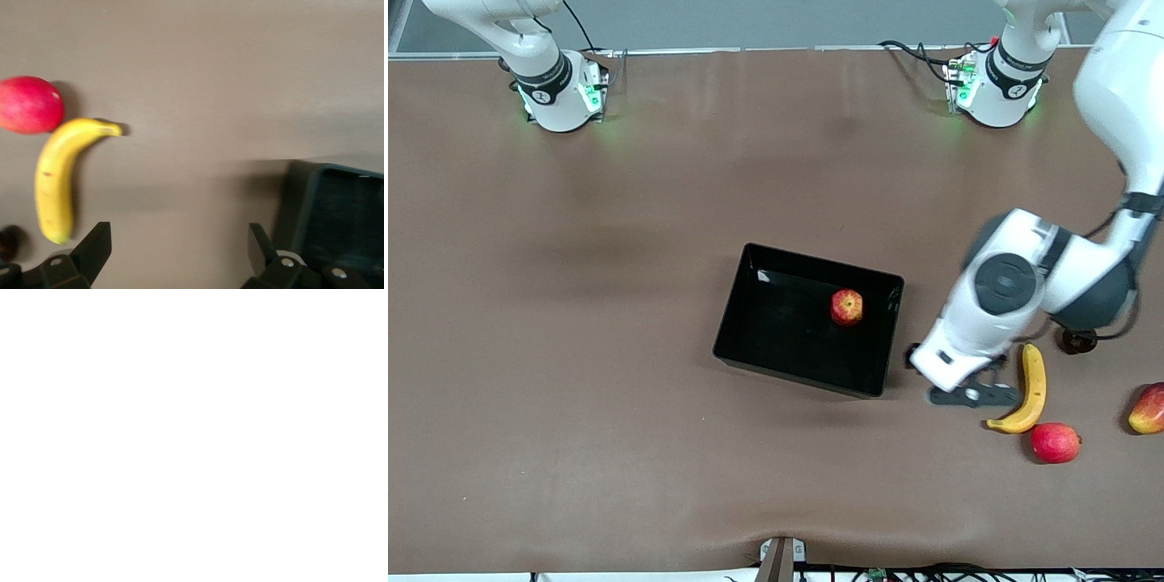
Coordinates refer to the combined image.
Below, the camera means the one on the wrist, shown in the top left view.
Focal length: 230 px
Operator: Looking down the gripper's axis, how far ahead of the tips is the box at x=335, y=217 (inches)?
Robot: 5 inches
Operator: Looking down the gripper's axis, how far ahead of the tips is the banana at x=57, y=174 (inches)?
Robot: 6 inches
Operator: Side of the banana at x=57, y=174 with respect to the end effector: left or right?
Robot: left
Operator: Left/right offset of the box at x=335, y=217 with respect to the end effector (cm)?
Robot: right: 19 centimeters
